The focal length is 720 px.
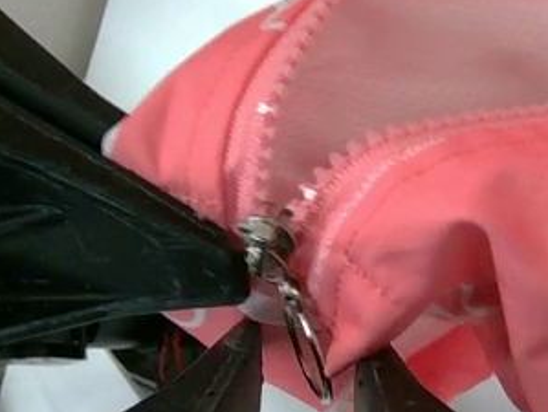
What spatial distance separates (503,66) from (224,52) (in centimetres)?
6.2

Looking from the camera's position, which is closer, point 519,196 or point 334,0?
point 519,196

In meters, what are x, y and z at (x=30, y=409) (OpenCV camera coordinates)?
(-0.247, 0.207, 0.740)

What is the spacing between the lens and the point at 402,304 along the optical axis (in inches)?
4.68

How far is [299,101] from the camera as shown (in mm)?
128

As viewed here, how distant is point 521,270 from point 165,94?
7.0cm

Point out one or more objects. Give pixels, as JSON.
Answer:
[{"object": "zipper teeth", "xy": [519, 116]}]

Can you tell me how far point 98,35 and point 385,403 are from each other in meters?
0.671

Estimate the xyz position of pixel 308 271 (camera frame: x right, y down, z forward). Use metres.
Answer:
(0.006, 0.012, 0.125)

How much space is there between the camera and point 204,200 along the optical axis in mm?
129

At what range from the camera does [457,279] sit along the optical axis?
119 millimetres

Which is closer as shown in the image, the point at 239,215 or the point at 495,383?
the point at 239,215

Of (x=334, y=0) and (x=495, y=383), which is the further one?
(x=495, y=383)

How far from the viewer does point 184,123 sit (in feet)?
0.428

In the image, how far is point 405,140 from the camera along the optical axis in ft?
0.403

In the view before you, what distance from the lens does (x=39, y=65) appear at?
0.142m

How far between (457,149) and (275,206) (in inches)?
1.28

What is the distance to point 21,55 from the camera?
141 millimetres
